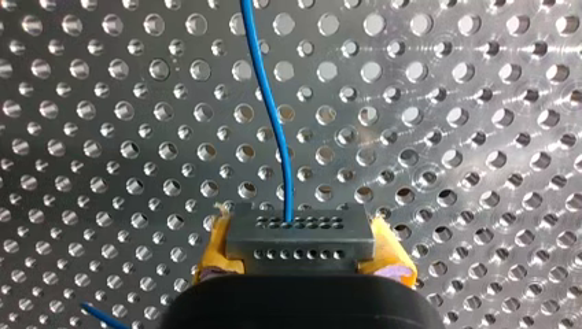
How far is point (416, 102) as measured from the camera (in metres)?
0.191

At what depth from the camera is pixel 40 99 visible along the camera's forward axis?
20.8 cm

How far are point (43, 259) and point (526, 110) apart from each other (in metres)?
0.268

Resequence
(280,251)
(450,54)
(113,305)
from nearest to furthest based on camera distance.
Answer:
1. (280,251)
2. (450,54)
3. (113,305)

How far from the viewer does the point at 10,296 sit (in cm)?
25.3

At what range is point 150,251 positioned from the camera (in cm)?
23.3

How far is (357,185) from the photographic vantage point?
0.207 metres

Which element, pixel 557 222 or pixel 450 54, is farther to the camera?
pixel 557 222

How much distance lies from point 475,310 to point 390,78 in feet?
0.440

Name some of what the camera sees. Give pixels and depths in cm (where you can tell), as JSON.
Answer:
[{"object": "blue cable", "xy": [271, 103]}, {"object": "grey connector", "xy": [299, 240], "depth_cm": 11.4}]

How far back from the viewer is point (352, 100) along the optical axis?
194 millimetres

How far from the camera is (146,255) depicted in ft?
0.771

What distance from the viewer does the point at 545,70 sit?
0.182 m

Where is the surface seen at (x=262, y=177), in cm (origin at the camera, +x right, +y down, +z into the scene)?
(-1.5, 0.1, 21.1)

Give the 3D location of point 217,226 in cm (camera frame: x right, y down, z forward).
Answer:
(-2.4, 1.6, 13.0)

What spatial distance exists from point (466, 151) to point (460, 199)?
25 millimetres

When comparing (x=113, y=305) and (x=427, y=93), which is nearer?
(x=427, y=93)

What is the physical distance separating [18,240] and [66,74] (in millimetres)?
105
